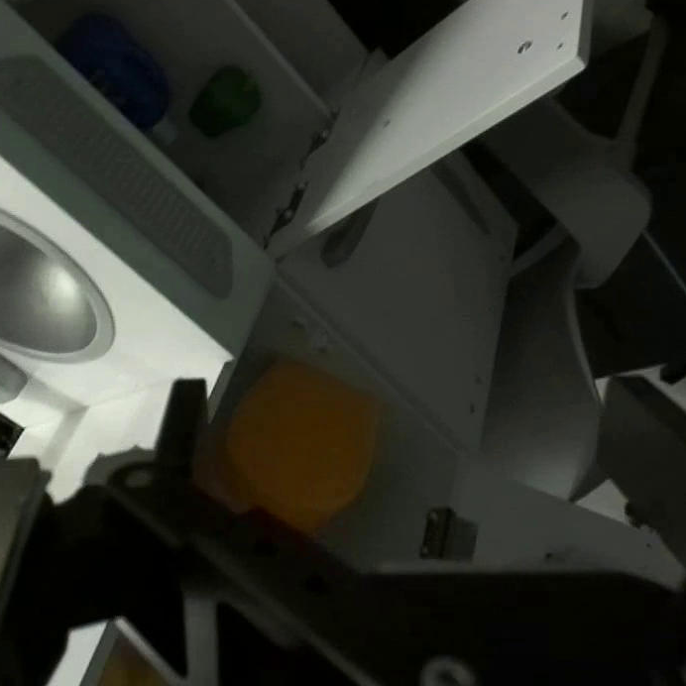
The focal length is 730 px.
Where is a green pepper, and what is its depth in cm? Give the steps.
Pixel: (227, 102)
Edge pixels: (201, 132), (250, 75)
Span in the image = sqrt((250 - 201)^2 + (132 - 75)^2) = 75 px
Actual span ≈ 6.4 cm
Distance from the camera = focal length * actual span / span in the image = 730 * 6.4 / 75 = 62.3 cm
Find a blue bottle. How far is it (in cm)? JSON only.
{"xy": [116, 67], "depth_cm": 60.1}
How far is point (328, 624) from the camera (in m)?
0.07
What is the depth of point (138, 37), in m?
0.61
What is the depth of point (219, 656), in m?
0.10
